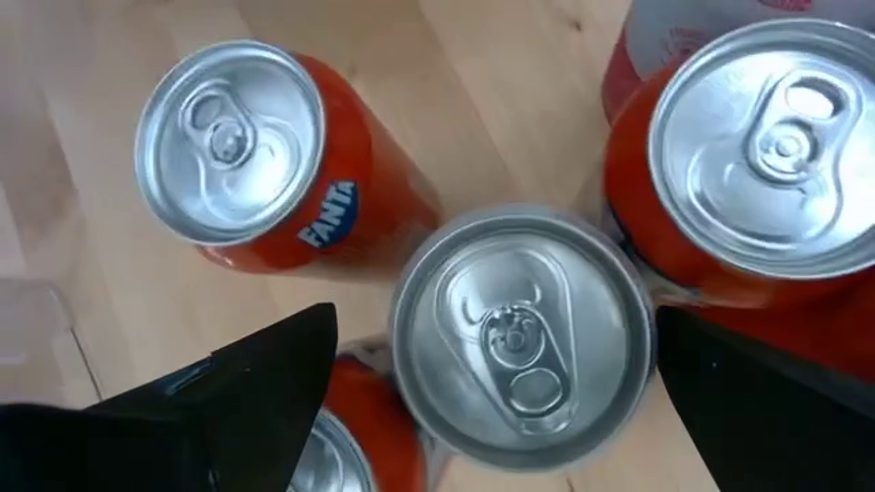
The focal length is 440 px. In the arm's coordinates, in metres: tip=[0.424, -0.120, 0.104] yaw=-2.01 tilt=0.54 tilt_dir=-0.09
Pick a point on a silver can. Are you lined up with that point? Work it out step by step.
Silver can: pixel (760, 148)
Spot straight below the gripper: (482, 328)
Error right in the picture ≈ 0.059 m
Error up in the picture ≈ 0.035 m
Picture right, in the arm's axes = (cos(yaw), sin(yaw)) = (cos(-2.01), sin(-2.01)) = (-0.425, -0.905)
Picture up, in the arm's axes = (-sin(yaw), cos(yaw)) = (0.905, -0.425)
Move = error right × picture right + error up × picture up = 0.059 × (-0.425, -0.905) + 0.035 × (0.905, -0.425) = (0.007, -0.068) m
New position = tip + move = (0.424, -0.120) + (0.007, -0.068) = (0.431, -0.188) m
Length of the move = √(0.007² + (-0.068)²) = 0.068 m
Lined up (within 0.02 m)? 0.068 ≥ 0.02, so no
